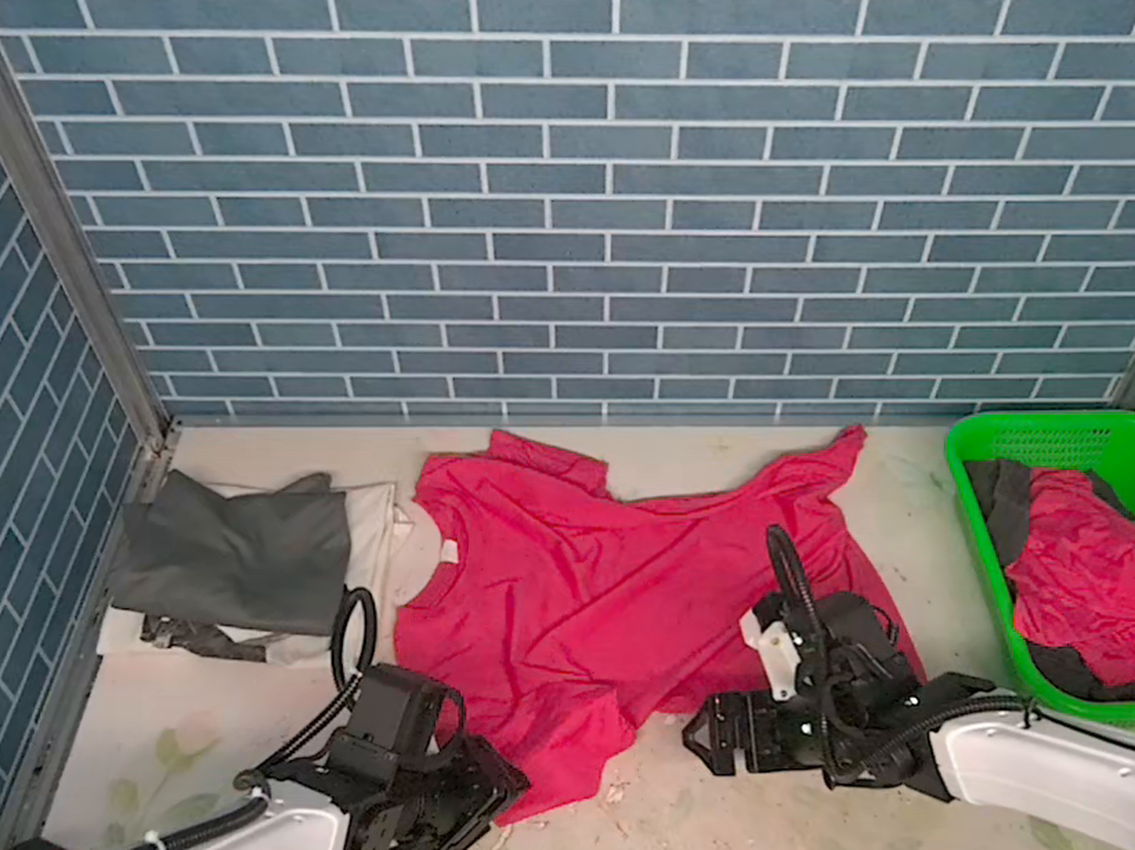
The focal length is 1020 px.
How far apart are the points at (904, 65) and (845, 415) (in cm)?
44.0
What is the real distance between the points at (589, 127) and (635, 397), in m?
0.364
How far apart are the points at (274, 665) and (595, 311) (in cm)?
51.3
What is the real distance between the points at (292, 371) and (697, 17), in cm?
61.4
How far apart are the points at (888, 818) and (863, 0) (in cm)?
72.6
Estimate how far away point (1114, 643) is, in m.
0.965
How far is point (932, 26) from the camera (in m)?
0.900
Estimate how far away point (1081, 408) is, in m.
1.244
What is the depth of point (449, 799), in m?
0.796
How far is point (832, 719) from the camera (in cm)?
71.1
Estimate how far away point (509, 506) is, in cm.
112.9
